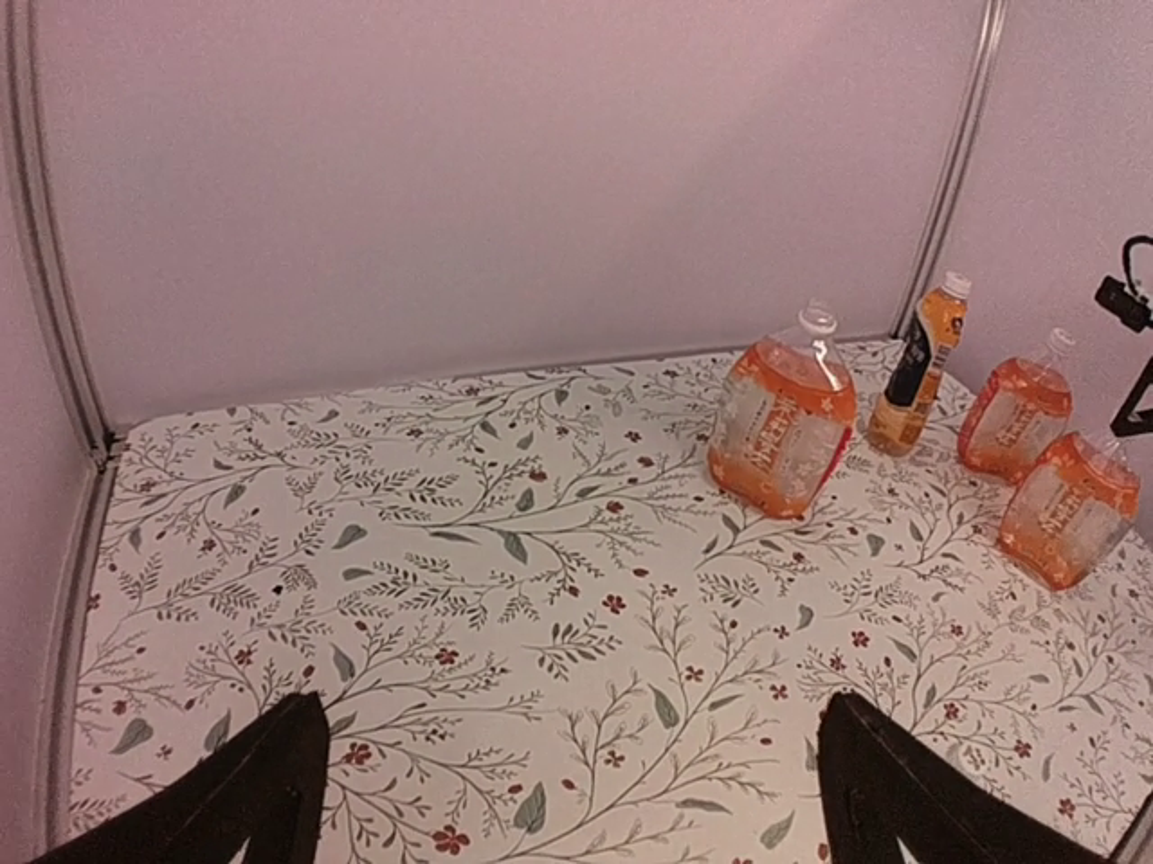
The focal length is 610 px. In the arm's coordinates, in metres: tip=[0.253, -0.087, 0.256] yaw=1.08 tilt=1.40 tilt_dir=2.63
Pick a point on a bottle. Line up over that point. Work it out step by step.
Bottle: pixel (786, 414)
Where the gripper would land: below the picture
Offset right in the picture ≈ 0.194 m
Offset up in the picture ≈ 0.348 m
Picture right, in the arm's axes = (cos(yaw), sin(yaw)) = (cos(1.08), sin(1.08)) = (0.471, 0.882)
Picture up, in the arm's axes = (-sin(yaw), cos(yaw)) = (-0.882, 0.471)
Move = offset right × picture right + offset up × picture up = 0.194 × (0.471, 0.882) + 0.348 × (-0.882, 0.471) = (-0.216, 0.335) m
New position = tip + move = (0.253, -0.087) + (-0.216, 0.335) = (0.037, 0.248) m
Distance to move = √((-0.216)² + 0.335²) = 0.399 m
Lined up to begin with (within 0.02 m)? 0.399 ≥ 0.02, so no
